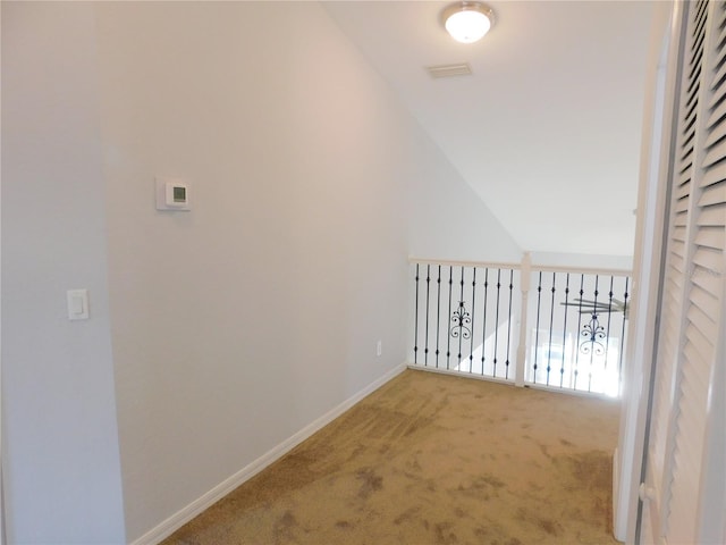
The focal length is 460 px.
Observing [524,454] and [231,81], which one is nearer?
[231,81]

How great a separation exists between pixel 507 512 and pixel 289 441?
1.26 meters

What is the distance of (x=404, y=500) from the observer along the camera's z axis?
7.44 feet

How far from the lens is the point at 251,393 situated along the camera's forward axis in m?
2.43

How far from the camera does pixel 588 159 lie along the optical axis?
14.6ft

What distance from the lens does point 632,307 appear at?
201 cm

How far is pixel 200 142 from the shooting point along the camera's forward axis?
6.63ft

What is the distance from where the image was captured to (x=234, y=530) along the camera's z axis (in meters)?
2.05

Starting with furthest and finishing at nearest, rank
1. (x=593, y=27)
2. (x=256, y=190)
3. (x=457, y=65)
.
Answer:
(x=457, y=65) → (x=593, y=27) → (x=256, y=190)

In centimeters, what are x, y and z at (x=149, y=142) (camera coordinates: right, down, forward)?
(-85, -51, 181)

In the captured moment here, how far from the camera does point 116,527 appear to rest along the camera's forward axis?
183 centimetres

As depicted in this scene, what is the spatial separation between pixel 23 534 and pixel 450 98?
12.3 feet

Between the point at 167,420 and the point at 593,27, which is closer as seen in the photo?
the point at 167,420

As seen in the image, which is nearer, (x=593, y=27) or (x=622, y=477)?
(x=622, y=477)

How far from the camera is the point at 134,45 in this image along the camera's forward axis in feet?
5.64

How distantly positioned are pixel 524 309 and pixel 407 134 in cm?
186

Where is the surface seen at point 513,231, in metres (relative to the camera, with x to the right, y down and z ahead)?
(2.42, -0.67, 7.33)

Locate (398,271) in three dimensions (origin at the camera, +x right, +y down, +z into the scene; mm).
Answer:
(316, -5, 4023)

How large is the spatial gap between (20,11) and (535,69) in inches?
118

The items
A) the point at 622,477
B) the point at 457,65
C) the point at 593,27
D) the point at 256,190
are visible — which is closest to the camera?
the point at 622,477

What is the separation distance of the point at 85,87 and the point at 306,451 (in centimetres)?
215

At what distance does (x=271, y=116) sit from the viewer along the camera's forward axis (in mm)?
2414

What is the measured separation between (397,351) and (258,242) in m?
2.13
